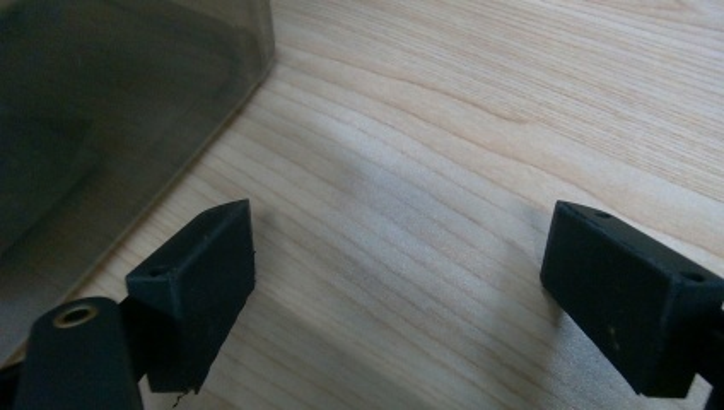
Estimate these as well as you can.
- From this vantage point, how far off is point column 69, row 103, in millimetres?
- 77 millimetres from the camera.
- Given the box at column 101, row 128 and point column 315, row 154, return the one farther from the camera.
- Looks like point column 315, row 154.
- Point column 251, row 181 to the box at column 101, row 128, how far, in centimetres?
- Around 4.2 centimetres, point to point.
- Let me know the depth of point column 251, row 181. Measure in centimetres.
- Estimated at 11.7 centimetres.
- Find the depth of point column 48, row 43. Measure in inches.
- Somewhere near 2.7 inches.
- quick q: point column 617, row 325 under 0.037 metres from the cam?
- no
